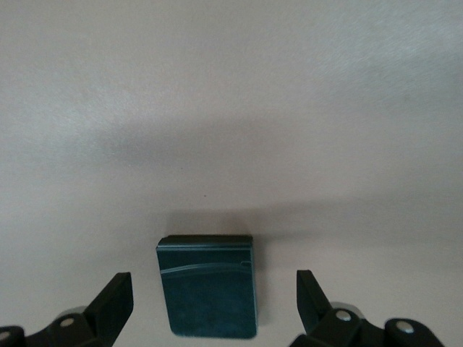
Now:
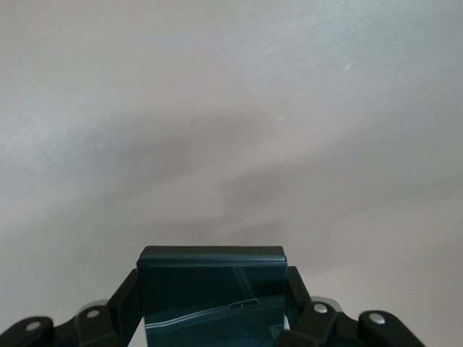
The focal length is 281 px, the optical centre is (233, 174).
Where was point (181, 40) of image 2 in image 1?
out of view
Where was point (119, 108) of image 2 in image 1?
[303, 13]
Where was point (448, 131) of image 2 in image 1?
out of view
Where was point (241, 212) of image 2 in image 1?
[410, 167]
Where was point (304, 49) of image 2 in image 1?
out of view
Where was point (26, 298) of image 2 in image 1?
[135, 222]
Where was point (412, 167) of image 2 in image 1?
out of view
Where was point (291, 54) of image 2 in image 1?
out of view
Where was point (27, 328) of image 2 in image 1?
on the gripper
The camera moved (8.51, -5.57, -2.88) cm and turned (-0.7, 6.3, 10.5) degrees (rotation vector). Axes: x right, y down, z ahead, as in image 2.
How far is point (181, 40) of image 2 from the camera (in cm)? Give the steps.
Same point in image 1: out of view, so can't triangulate
Depth ≈ 18.4 cm
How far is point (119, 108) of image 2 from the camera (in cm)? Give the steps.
Same point in image 1: (303, 13)
Lens distortion: small
With the camera's turn undone = (303, 13) rotated by (0.7, -6.3, -10.5) degrees = (241, 4)
Shift in x = 241 - 119 = 122 px
Pixels from centre = 241 - 233 = 8 px
Depth = (focal length × move right - pixels from centre × move ahead) / shift = (281 × 8.51 - 8 × (-2.88)) / 122 = (2391.31 - (-23.04)) / 122 = 2414.35 / 122 = 19.8 cm
